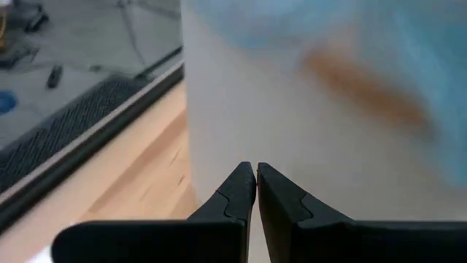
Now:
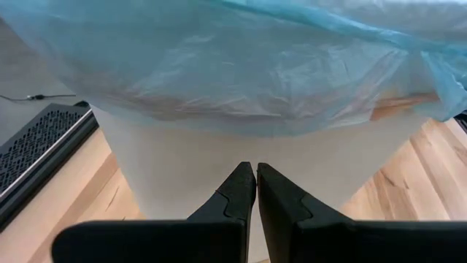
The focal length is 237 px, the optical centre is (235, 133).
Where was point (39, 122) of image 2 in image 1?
[102, 88]
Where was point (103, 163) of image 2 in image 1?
[168, 127]
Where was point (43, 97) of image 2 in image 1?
[99, 70]
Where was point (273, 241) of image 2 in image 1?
on the gripper
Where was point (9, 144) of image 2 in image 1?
[77, 102]
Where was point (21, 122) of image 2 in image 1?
[78, 89]
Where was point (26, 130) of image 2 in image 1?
[91, 93]
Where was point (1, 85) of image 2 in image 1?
[68, 55]
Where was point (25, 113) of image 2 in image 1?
[82, 82]
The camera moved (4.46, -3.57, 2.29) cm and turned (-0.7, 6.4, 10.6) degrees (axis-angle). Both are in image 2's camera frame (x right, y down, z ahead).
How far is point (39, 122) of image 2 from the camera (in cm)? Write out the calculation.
Same point in image 1: (102, 88)
Lens distortion: small
Corrected for the turn = (102, 88) rotated by (0.7, -6.4, -10.6) degrees = (58, 111)
Disparity in x = 58 − 39 = 19 px
Pixels from centre = 58 − 235 = -177 px
Depth = (focal length × move right − pixels from centre × move ahead) ÷ disparity = (237 × 4.46 − (-177) × 2.29) ÷ 19 = (1057.02 − (-405.33)) ÷ 19 = 1462.35 ÷ 19 = 77.0 cm
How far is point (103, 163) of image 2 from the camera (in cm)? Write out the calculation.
Same point in image 1: (168, 127)
Lens distortion: small
Corrected for the turn = (168, 127) rotated by (0.7, -6.4, -10.6) degrees = (138, 139)
Disparity in x = 138 − 103 = 35 px
Pixels from centre = 138 − 235 = -97 px
Depth = (focal length × move right − pixels from centre × move ahead) ÷ disparity = (237 × 4.46 − (-97) × 2.29) ÷ 35 = (1057.02 − (-222.13)) ÷ 35 = 1279.15 ÷ 35 = 36.5 cm
